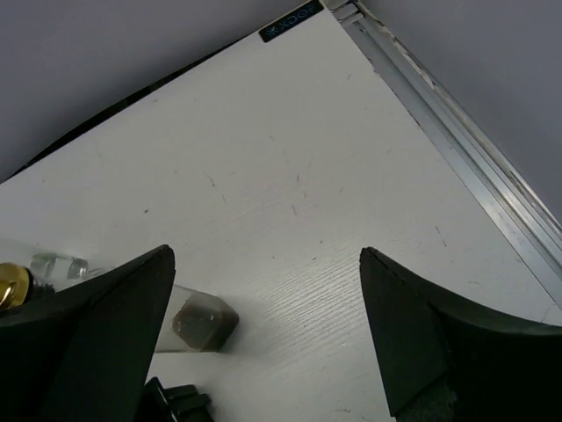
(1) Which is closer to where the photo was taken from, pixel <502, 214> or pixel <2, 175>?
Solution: Pixel <502, 214>.
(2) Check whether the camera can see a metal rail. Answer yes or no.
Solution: Yes.
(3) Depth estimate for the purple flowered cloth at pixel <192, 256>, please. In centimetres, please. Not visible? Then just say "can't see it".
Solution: can't see it
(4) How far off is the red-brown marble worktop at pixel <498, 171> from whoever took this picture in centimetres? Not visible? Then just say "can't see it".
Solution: can't see it
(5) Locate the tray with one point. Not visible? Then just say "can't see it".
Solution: can't see it
